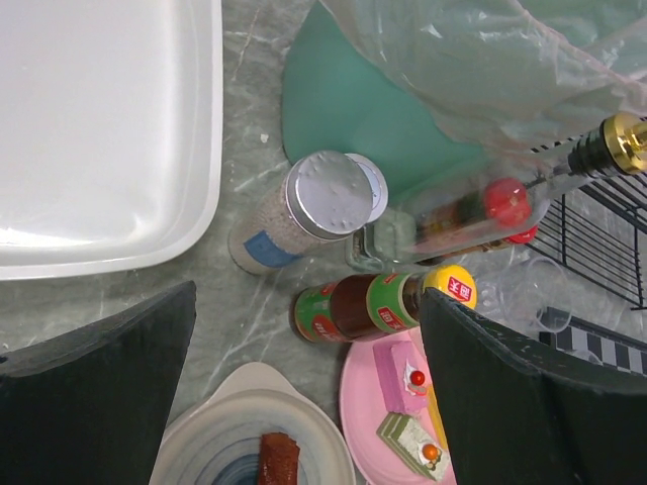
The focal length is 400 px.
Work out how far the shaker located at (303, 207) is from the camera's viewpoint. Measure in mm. About 237 mm.
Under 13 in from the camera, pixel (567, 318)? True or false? False.
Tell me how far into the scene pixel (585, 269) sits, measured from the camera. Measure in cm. That's 63.4 cm.
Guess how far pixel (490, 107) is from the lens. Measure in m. That's 0.237 m.
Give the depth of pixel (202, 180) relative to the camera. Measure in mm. Looks like 296 mm.
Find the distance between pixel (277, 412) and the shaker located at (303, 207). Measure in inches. I'd say 8.0 in.
